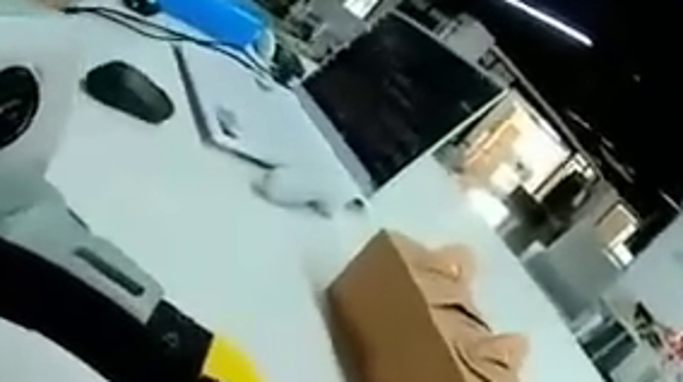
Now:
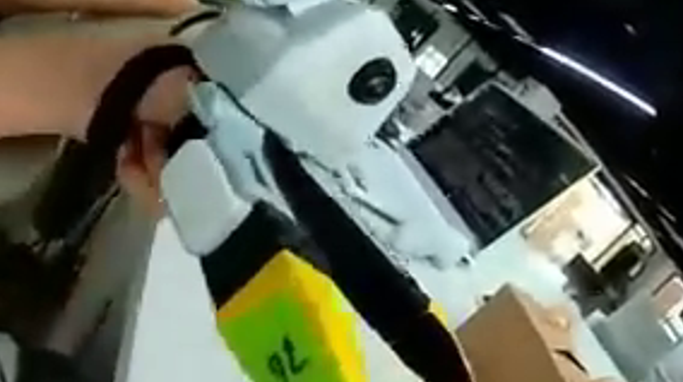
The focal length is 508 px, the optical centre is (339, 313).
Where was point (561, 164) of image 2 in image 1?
[464, 93]
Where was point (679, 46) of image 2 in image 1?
out of view
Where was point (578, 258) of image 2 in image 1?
[519, 189]
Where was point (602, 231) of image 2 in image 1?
[543, 162]
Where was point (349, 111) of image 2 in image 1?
moved
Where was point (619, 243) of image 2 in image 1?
[560, 173]
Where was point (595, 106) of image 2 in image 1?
[529, 39]
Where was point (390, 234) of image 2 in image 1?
[262, 180]
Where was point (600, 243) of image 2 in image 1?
[540, 174]
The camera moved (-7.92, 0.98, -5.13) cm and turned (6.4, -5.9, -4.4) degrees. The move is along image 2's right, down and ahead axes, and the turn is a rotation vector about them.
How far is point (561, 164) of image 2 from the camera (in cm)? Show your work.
Match in image 1: (464, 93)
Lens distortion: too large to triangulate
Estimated depth ≈ 69.8 cm
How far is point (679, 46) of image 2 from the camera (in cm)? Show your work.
Match in image 1: out of view, so can't triangulate
Estimated depth ≈ 284.4 cm
